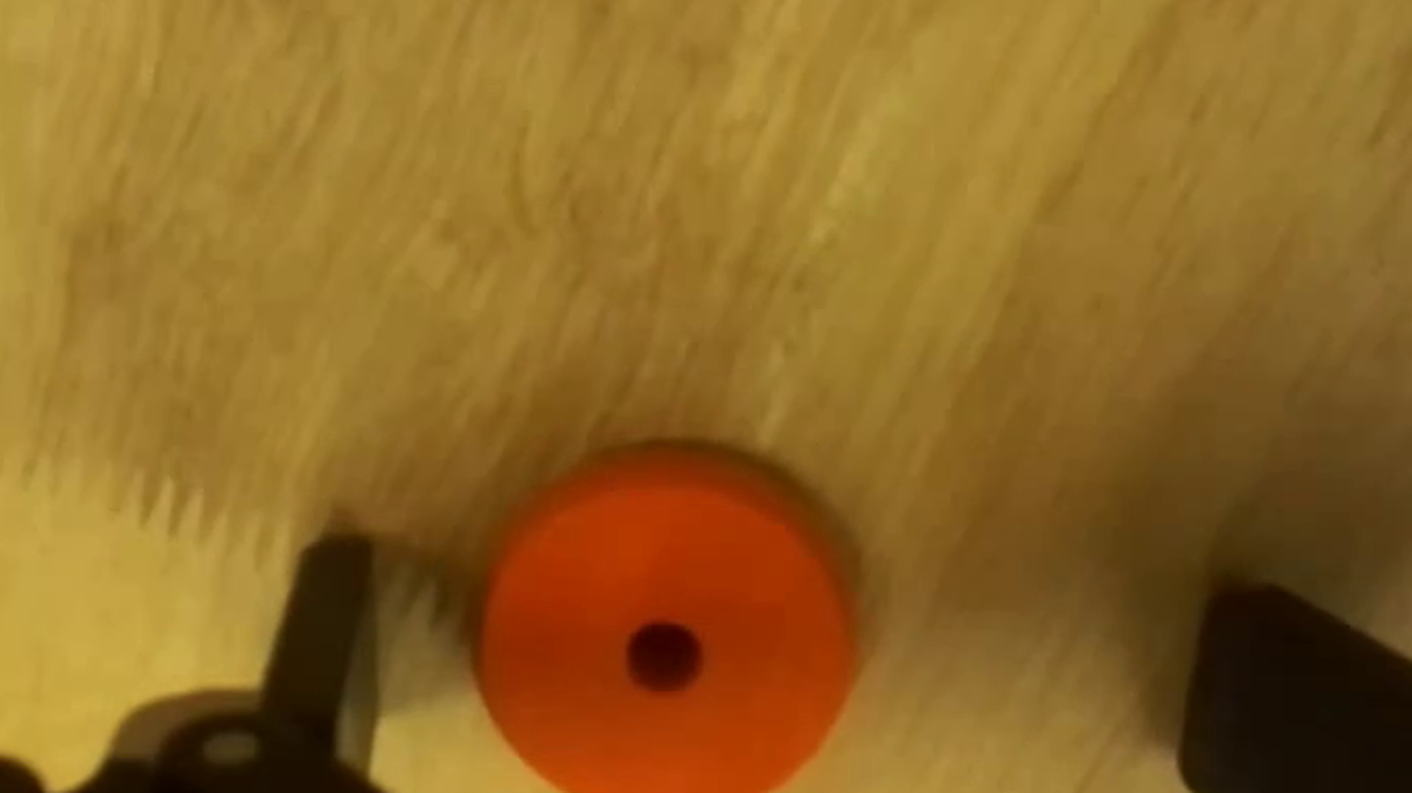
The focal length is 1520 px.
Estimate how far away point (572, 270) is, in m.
0.144
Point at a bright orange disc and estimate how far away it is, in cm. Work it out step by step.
Location: (665, 644)
Opposite edges: (480, 633), (854, 633)
Size in pixels = 854 − 480 = 374 px
True size ≈ 3.5 cm
Depth = focal length × true size / size in pixels = 1520 × 3.5 / 374 = 14.2 cm
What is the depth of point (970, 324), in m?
0.141
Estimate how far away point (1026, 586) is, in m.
0.148
